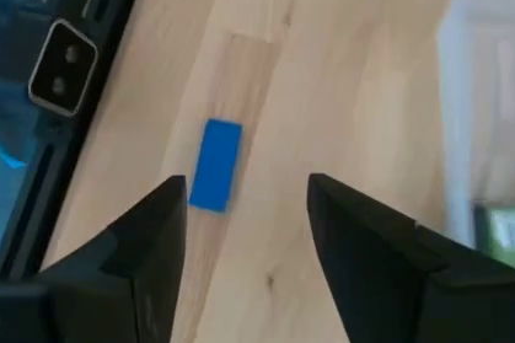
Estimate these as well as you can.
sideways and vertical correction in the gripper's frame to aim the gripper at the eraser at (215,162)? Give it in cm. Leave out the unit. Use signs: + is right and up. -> [-0.9, -3.8]
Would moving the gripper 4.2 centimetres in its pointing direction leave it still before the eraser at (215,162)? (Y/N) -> Y.
